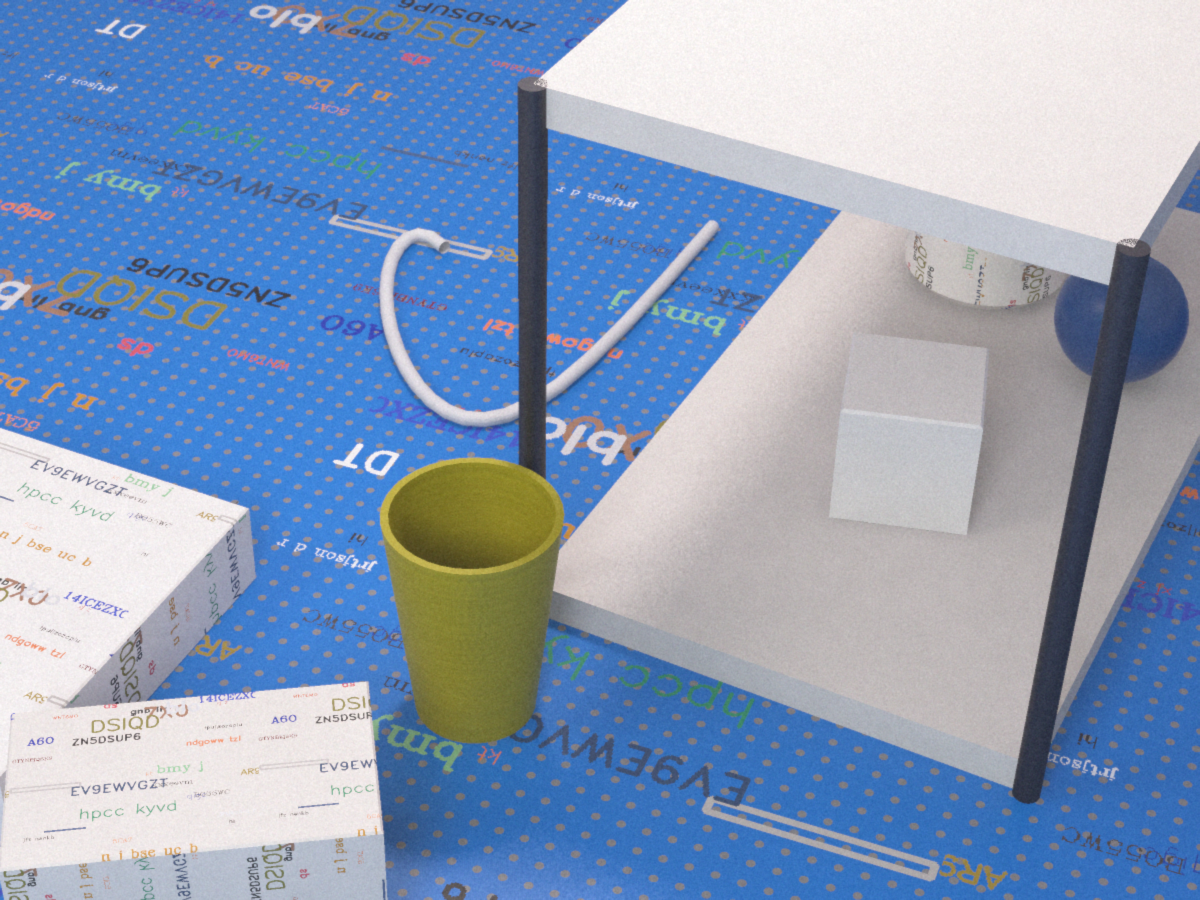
Input: Find the distance between the block at (909, 433) and the camera.
Output: ~89.9 cm
Input: Taking depth into account, what's the distance between the cup at (473, 612) and the block at (909, 433)?
Output: ~20.9 cm
Input: I need to know if the cup at (473, 612) is closer than 150 cm to the camera. Answer yes or no.
Output: Yes
Input: i need the depth for the point at (838, 564)
Output: ~91.1 cm
Input: Need the closer of the point at (849, 641) and the point at (381, 363) to the camera.
Output: The point at (849, 641)
